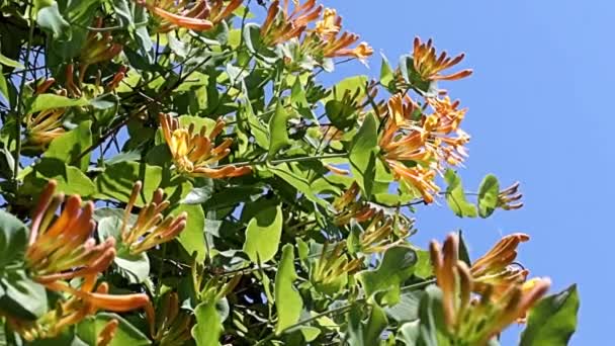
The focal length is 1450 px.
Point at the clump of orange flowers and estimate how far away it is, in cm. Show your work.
Pixel: (198, 150)
Endpoints: (159, 118), (240, 175)
Size in the image = √((240 − 159)² + (175 − 118)²) = 99 px
True size ≈ 7.2 cm
Distance from the camera = focal length × true size / size in the image = 1450 × 7.2 / 99 = 105.5 cm
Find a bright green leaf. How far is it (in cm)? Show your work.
Pixel: (364, 154)
Endpoints: (365, 195), (368, 114)
Size in the image = √((368 − 365)² + (195 − 114)²) = 81 px
True size ≈ 6.4 cm
Distance from the camera = focal length × true size / size in the image = 1450 × 6.4 / 81 = 114.6 cm
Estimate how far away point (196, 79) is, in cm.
129.9
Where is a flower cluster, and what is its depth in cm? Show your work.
Pixel: (71, 263)
Endpoints: (55, 182), (101, 342)
Size in the image = √((101 − 55)² + (342 − 182)²) = 166 px
True size ≈ 8.8 cm
Distance from the camera = focal length × true size / size in the image = 1450 × 8.8 / 166 = 76.9 cm
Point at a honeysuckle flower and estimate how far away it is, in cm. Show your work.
Pixel: (78, 309)
Endpoints: (11, 327), (146, 294)
Size in the image = √((146 − 11)² + (327 − 294)²) = 139 px
True size ≈ 7.4 cm
Distance from the camera = focal length × true size / size in the image = 1450 × 7.4 / 139 = 77.2 cm
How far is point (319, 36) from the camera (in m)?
1.401
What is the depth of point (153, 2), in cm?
109.7
